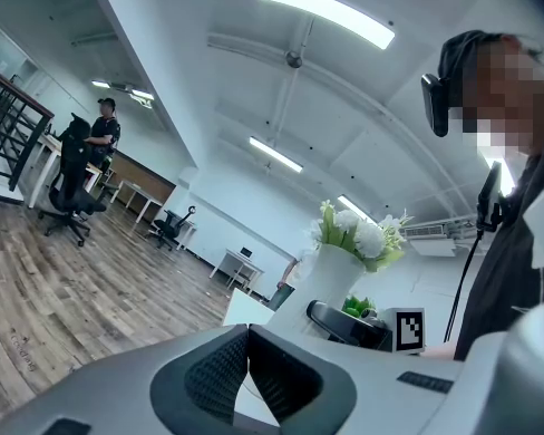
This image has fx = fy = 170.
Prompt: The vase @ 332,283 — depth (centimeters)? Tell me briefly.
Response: The depth of the vase @ 332,283 is 21.0 cm.

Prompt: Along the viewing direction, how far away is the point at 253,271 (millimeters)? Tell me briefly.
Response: The point at 253,271 lies at roughly 3976 mm from the camera.

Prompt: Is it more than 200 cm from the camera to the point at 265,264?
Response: Yes

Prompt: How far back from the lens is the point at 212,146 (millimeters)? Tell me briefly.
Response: The depth of the point at 212,146 is 4523 mm.

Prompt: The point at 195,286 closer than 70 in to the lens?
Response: No

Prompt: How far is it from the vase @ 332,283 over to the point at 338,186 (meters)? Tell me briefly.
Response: The real-world distance between the vase @ 332,283 and the point at 338,186 is approximately 4.074 m.

